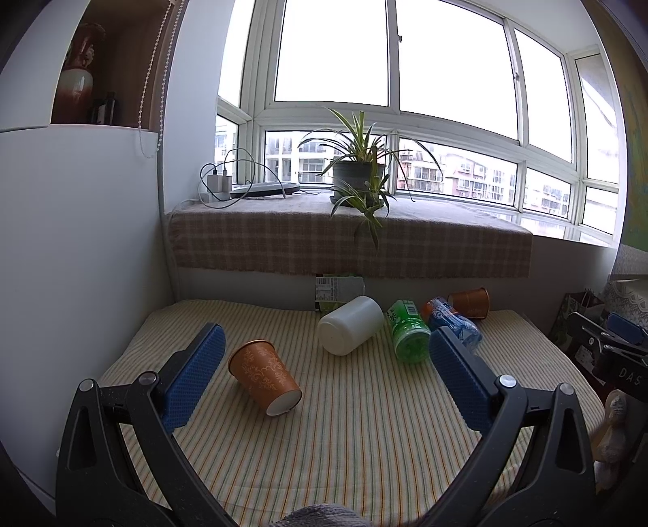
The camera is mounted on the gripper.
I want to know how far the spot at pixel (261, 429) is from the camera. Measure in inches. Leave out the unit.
9.2
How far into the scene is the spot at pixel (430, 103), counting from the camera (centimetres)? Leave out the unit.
108.0
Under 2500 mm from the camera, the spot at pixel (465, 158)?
Yep
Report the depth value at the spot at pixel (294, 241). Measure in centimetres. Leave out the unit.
50.0
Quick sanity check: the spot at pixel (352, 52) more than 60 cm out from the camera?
Yep
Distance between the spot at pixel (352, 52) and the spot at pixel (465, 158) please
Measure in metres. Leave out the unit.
0.868
